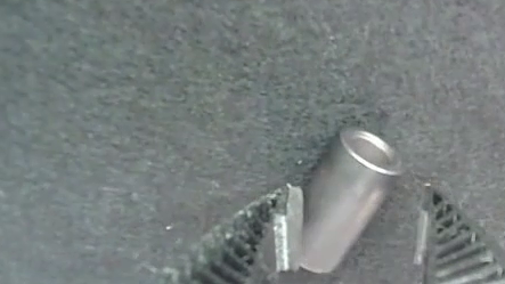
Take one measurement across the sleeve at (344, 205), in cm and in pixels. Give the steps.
Actual size ≈ 1.8 cm
Endpoints: (309, 182), (369, 221)
Apparent size = √((369 − 309)² + (221 − 182)²) = 72 px
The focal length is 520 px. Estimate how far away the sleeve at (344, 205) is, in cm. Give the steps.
Distance = focal length × actual size / apparent size = 520 × 1.8 / 72 = 13.0 cm
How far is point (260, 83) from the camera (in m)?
0.127
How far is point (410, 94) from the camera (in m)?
0.129
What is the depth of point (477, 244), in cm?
10.3
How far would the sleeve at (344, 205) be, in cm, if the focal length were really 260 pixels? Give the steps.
Distance = focal length × actual size / apparent size = 260 × 1.8 / 72 = 6.5 cm
